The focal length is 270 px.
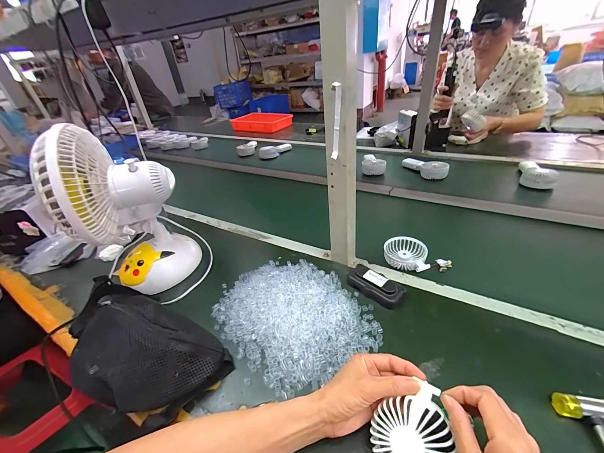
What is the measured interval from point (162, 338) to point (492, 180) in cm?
111.2

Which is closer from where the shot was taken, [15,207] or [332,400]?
[332,400]

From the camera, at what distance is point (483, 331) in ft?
1.387

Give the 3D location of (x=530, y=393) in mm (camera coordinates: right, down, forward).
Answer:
(296, 217, 348)

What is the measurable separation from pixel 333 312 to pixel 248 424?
0.684ft

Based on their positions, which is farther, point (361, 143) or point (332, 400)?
point (361, 143)

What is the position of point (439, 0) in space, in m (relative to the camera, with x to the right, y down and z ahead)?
(0.436, -0.717, 0.849)

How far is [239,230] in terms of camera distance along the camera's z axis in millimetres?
748

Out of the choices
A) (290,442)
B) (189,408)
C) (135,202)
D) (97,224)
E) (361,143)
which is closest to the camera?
(290,442)

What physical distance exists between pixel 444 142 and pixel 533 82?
0.388 metres

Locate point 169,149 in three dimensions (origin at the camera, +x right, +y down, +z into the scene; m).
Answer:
(-0.768, -0.447, 1.550)

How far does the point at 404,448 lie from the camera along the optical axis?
0.911 feet

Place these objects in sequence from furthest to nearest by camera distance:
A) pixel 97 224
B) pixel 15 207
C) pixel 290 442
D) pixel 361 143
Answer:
pixel 361 143 → pixel 15 207 → pixel 97 224 → pixel 290 442

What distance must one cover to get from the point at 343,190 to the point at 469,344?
1.038ft

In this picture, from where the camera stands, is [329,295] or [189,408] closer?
[189,408]

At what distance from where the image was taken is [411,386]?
0.302 metres

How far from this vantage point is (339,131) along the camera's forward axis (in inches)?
16.98

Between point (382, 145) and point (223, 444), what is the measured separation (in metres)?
1.210

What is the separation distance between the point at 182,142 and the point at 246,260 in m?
1.158

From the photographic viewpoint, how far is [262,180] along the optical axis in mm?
1111

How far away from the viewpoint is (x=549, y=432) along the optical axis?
31.5cm

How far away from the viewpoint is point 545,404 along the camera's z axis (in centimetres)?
33.5

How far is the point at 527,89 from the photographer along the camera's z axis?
1097mm
